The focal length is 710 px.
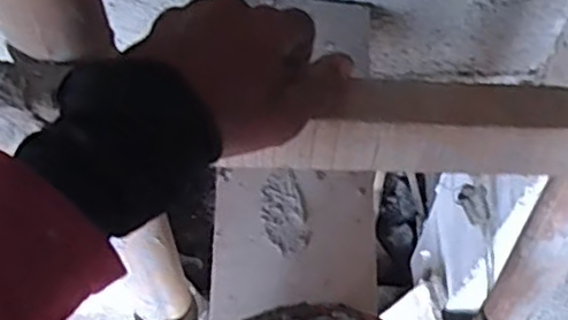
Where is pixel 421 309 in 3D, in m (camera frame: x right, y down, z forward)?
(0.427, 0.463, 2.149)

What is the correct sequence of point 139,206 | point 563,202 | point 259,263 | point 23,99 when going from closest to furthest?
point 139,206 < point 23,99 < point 563,202 < point 259,263

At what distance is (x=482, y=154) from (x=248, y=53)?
15.6 centimetres

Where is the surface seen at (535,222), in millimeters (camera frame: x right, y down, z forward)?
(224, 56, 610)

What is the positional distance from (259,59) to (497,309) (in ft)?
1.580

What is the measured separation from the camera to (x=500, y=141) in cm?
41.3

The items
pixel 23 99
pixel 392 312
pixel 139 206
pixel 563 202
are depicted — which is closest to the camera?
pixel 139 206

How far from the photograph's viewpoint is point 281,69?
383 mm

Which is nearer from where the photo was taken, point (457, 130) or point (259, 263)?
point (457, 130)

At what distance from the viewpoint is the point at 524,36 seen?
0.946m

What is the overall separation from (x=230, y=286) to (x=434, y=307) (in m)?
1.501

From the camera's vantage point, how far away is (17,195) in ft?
1.006

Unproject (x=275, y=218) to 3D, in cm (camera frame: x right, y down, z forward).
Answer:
(-0.9, 6.1, 74.0)

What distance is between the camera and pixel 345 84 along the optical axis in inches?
15.94

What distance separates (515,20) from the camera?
900mm

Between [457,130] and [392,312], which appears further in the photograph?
[392,312]

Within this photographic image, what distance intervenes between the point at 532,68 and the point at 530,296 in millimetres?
436

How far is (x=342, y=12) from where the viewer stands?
2.775 feet

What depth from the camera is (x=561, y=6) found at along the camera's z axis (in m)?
0.869

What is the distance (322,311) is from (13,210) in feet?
0.996

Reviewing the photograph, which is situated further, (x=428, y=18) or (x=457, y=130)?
(x=428, y=18)

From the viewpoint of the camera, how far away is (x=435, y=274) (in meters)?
2.159

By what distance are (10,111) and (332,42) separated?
49.9cm
